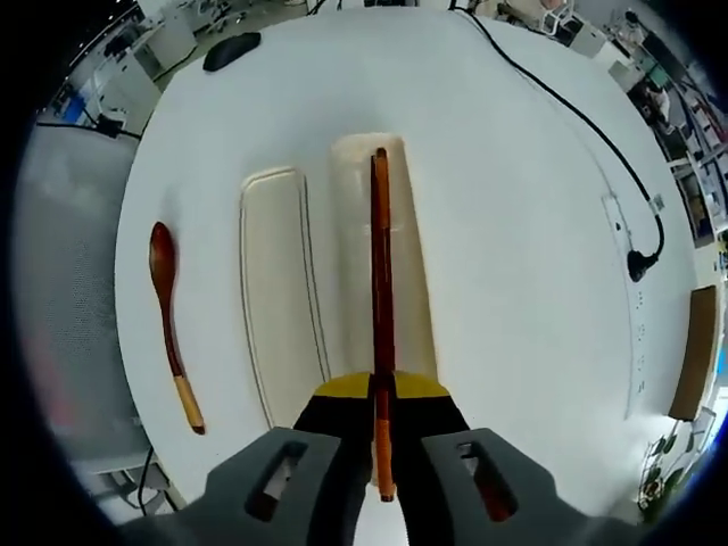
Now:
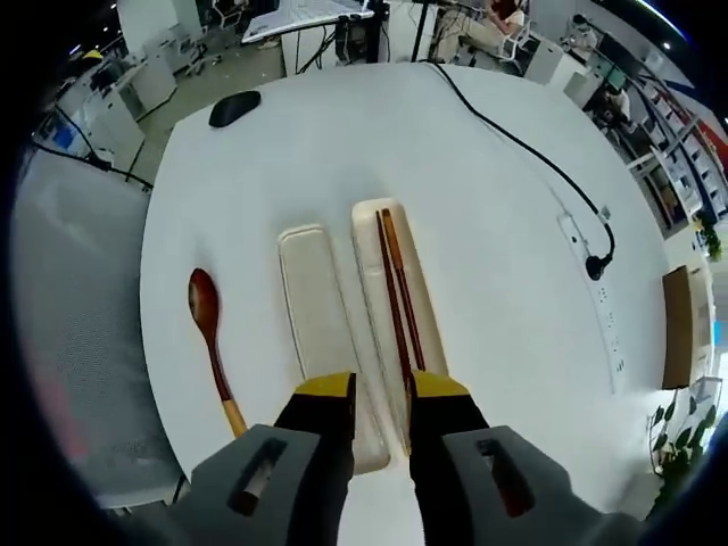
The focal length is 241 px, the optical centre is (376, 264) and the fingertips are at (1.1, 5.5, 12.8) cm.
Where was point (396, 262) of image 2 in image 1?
[385, 217]
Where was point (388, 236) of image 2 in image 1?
[379, 183]
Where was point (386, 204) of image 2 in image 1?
[382, 141]
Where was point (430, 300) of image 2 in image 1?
[425, 276]
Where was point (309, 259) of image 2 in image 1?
[275, 209]
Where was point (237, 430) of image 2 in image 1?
[190, 411]
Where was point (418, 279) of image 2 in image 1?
[412, 246]
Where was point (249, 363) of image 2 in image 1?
[200, 336]
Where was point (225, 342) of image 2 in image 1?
[179, 308]
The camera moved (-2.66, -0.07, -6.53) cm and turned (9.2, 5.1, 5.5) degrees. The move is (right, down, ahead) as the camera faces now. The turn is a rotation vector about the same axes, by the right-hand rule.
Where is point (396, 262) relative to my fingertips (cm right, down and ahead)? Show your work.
Match in image 1: (385, 217)
Lens distortion: small
With the camera's turn undone = (385, 217) rotated by (-9.2, -5.1, -5.5) degrees = (361, 257)
Disparity in x = 361 - 396 = -35 px
Pixels from centre = 361 - 376 = -15 px
Depth = (focal length × move right - pixels from centre × move ahead) / disparity = (241 × (-2.66) - (-15) × (-6.53)) / (-35) = (-641.06 - 97.95) / (-35) = -739.01 / (-35) = 21.1 cm
Right of the camera = (x - centre x) × depth / focal length = (396 - 376) × 21.1 / 241 = 1.8 cm
Down from the camera = (y - centre y) × depth / focal length = (262 - 264) × 21.1 / 241 = -0.2 cm
Offset = (right, down, depth) - fingertips = (1.8, -0.2, 21.1) - (1.1, 5.5, 12.8) = (0.7, -5.7, 8.3) cm
If I closed now, would that point be between the fingertips? no
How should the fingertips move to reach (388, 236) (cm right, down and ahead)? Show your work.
Match in image 1: (379, 183)
Lens distortion: small
With the camera's turn undone = (379, 183) rotated by (-9.2, -5.1, -5.5) degrees = (352, 225)
Disparity in x = 352 - 388 = -36 px
Pixels from centre = 352 - 376 = -24 px
Depth = (focal length × move right - pixels from centre × move ahead) / disparity = (241 × (-2.66) - (-24) × (-6.53)) / (-36) = (-641.06 - 156.72) / (-36) = -797.78 / (-36) = 22.2 cm
Right of the camera = (x - centre x) × depth / focal length = (388 - 376) × 22.2 / 241 = 1.1 cm
Down from the camera = (y - centre y) × depth / focal length = (236 - 264) × 22.2 / 241 = -2.6 cm
Offset = (right, down, depth) - fingertips = (1.1, -2.6, 22.2) - (1.1, 5.5, 12.8) = (0.0, -8.1, 9.4) cm
If I closed now, would that point be between the fingertips? no
